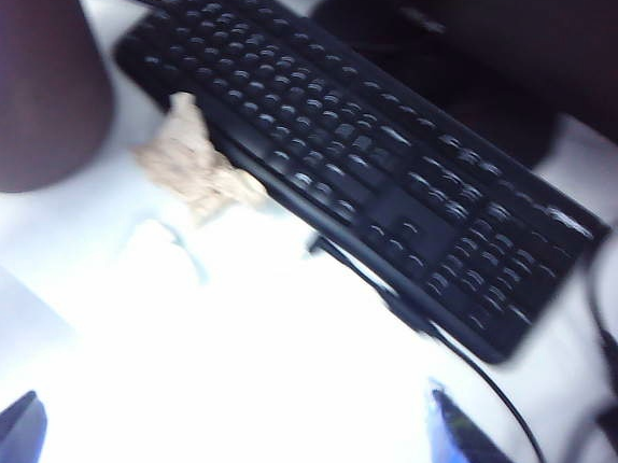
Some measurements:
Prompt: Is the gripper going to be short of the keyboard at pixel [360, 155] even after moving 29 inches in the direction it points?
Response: no

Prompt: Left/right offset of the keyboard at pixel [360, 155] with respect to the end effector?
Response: right by 2.9 inches

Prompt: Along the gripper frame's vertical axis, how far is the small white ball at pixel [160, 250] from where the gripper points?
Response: down by 6.7 inches

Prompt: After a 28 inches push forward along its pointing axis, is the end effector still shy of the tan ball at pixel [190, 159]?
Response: no

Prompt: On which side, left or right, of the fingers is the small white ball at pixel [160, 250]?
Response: left

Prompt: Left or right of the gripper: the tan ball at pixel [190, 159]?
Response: left

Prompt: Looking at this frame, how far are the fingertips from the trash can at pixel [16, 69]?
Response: 11.4 inches

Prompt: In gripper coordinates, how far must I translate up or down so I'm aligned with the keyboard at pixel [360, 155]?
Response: down by 4.1 inches

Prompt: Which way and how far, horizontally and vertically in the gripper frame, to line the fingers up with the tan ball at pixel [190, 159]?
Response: left by 3.1 inches, down by 4.5 inches

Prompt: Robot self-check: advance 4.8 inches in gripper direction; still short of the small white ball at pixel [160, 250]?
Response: yes

